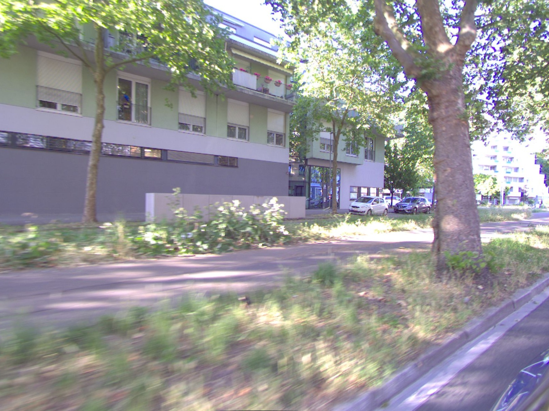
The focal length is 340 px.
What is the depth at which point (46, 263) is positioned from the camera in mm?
5356

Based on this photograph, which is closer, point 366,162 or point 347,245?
point 347,245

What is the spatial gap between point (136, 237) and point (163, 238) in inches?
22.6

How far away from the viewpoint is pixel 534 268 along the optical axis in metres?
7.07

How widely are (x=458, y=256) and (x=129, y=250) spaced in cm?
561

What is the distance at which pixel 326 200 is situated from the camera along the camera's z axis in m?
31.6

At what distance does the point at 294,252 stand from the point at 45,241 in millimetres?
4665

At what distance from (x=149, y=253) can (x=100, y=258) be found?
88cm

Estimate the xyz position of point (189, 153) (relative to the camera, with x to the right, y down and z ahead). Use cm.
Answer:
(-551, -323, 2187)

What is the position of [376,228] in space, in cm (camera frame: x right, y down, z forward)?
(360, 78, 1218)

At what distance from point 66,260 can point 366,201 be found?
75.5 feet

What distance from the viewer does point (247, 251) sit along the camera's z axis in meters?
7.22

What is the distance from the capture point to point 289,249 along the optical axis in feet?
25.6

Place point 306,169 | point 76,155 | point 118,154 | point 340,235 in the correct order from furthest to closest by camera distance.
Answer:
1. point 306,169
2. point 118,154
3. point 76,155
4. point 340,235

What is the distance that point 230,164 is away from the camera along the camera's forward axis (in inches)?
947

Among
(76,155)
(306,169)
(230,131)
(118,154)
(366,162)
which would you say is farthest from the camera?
(366,162)

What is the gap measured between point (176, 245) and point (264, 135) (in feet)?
65.8

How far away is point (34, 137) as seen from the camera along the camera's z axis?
1791 cm

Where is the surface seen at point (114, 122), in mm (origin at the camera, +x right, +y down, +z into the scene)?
(-8939, -4467, 18548)

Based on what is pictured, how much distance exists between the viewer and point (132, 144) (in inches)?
760

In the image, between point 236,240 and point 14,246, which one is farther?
point 236,240

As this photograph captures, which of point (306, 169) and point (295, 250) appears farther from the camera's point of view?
point (306, 169)

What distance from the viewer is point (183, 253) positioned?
21.9 ft
